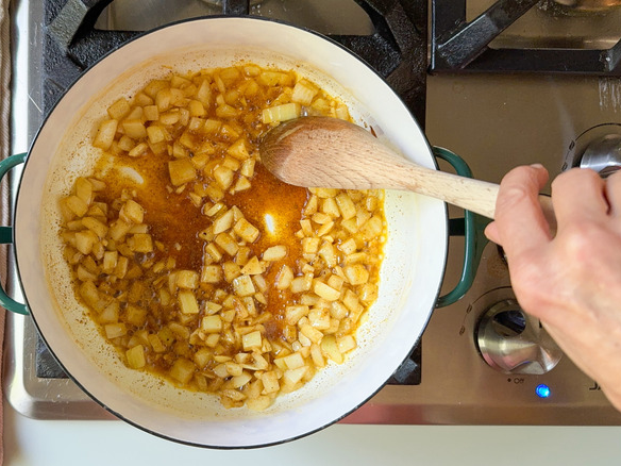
For my lab report, what is the width of the white enameled pot in inches? Answer: 12.0
In three-dimensional space, how far apart are the white enameled pot @ [76, 157] and the wooden spoon @ [366, 164] in inches? Answer: 8.2
